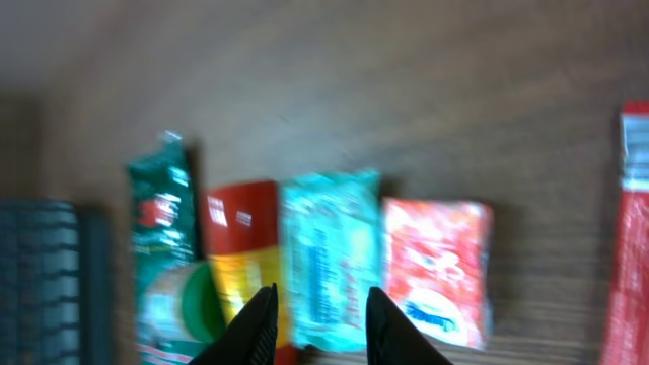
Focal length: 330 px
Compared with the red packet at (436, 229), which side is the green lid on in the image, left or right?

left

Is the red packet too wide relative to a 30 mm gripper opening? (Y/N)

Y

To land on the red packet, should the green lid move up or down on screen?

up

